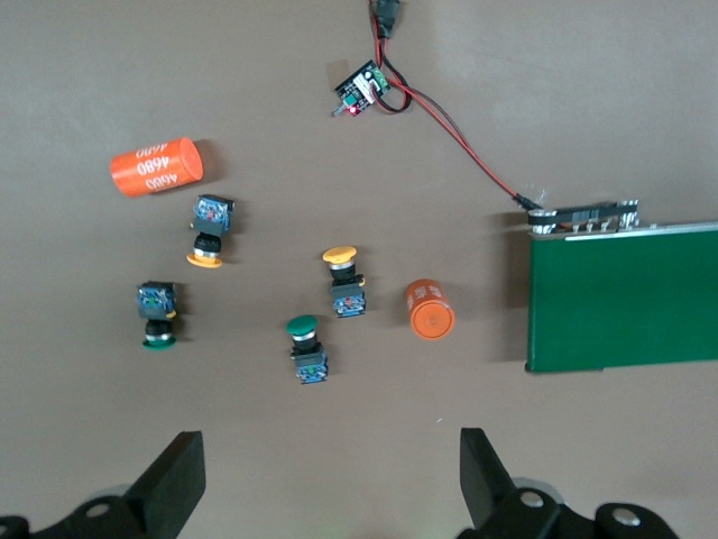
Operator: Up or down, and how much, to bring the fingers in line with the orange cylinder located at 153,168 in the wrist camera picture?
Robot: Approximately 14.5 cm up.
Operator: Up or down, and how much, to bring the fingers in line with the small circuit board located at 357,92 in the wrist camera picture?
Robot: Approximately 22.7 cm up.
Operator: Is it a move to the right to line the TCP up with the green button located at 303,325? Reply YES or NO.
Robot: NO.
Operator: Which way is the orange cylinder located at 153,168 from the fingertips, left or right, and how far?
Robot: 20.5 cm left.
